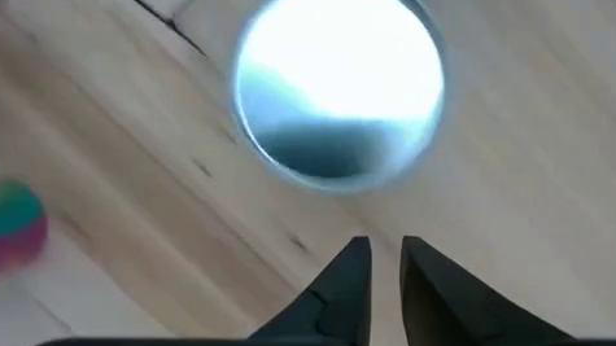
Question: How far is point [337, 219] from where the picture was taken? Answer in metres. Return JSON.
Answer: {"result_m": 0.271}

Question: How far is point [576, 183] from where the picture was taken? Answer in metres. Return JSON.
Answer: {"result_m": 0.259}

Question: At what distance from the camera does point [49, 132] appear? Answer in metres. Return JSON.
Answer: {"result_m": 0.276}

